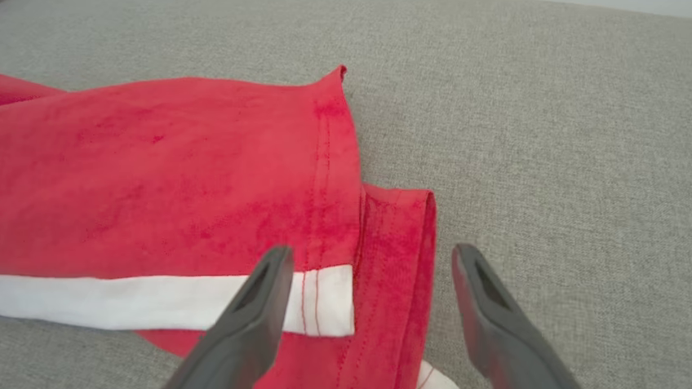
The spot at (x=281, y=374) vs the spot at (x=681, y=86): is the first one nearer the camera? -> yes
What depth would a depth sensor at the camera report for the spot at (x=324, y=254) in centimeters? -> approx. 14.0 centimeters
checking depth order, the spot at (x=243, y=311) or the spot at (x=430, y=87) nearer the camera? -> the spot at (x=243, y=311)
